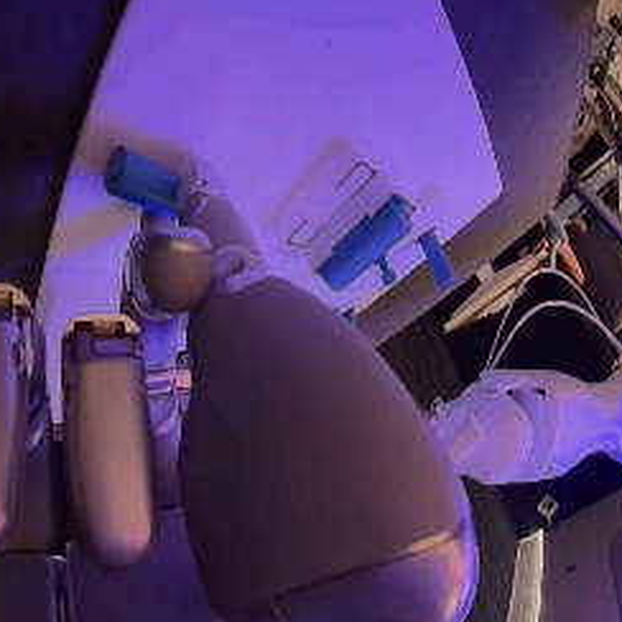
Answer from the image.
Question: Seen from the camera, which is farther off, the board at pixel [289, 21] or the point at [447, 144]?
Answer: the point at [447, 144]

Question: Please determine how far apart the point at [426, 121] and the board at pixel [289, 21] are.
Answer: 4.3 inches

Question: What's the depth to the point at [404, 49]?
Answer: 5.1 inches

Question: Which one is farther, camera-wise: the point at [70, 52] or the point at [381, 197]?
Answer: the point at [381, 197]

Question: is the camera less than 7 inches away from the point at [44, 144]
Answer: yes

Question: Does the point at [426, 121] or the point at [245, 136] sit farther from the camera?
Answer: the point at [426, 121]

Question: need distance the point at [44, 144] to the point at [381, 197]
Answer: 6.3 inches

